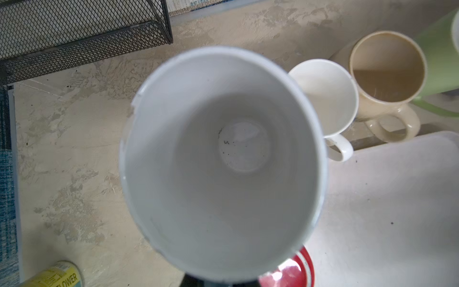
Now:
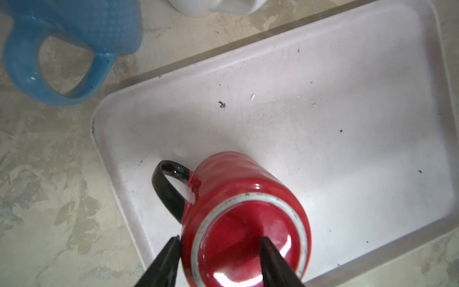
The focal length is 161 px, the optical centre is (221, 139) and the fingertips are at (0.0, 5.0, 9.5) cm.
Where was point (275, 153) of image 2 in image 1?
[338, 231]
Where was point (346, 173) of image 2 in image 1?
[396, 258]
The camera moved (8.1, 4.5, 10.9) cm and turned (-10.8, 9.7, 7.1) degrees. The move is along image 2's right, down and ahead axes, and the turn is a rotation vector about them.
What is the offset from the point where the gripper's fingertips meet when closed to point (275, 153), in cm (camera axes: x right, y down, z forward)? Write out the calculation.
Same point in image 1: (338, 231)
Lens distortion: small
Corrected for the turn = (338, 231) rotated by (10.8, -9.7, -7.1) degrees = (301, 177)
Disparity in x = 301 - 275 = 26 px
Pixels from centre = 301 - 221 = 80 px
Depth = (focal length * move right - pixels from centre * move ahead) / disparity = (161 * 8.1 - 80 * 10.9) / 26 = (1304.1 - 872) / 26 = 432.1 / 26 = 16.6 cm
Right of the camera: about 5.6 cm
Down from the camera: about 1.3 cm
Offset = (right, down, depth) - fingertips = (5.6, 1.3, 16.6) - (0.0, 5.0, 9.5) = (5.6, -3.7, 7.1) cm
Between the fingers? no
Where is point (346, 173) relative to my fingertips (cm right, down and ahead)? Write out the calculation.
Same point in image 1: (396, 258)
Lens distortion: small, but non-square pixels can throw off triangulation
Estimated depth: about 18.0 cm
Right of the camera: about 14.0 cm
Down from the camera: about 3.6 cm
Offset = (right, down, depth) - fingertips = (14.0, 3.6, 18.0) - (0.0, 5.0, 9.5) = (14.0, -1.4, 8.5) cm
Between the fingers? no
